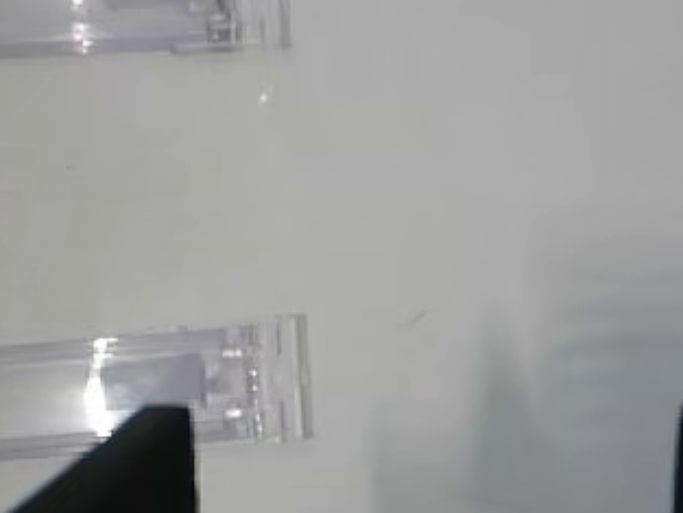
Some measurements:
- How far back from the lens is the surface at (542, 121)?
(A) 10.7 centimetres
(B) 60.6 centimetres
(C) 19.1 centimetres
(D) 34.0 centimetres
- D
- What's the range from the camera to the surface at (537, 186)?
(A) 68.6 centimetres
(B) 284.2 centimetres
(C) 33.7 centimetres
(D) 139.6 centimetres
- C
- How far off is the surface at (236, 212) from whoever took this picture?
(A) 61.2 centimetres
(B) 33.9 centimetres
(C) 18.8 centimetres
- B
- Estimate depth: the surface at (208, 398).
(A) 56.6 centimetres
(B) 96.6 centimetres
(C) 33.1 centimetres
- C
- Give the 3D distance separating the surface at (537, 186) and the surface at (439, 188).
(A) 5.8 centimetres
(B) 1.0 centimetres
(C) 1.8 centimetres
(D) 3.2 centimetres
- D
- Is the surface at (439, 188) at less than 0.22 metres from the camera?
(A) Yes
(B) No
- B
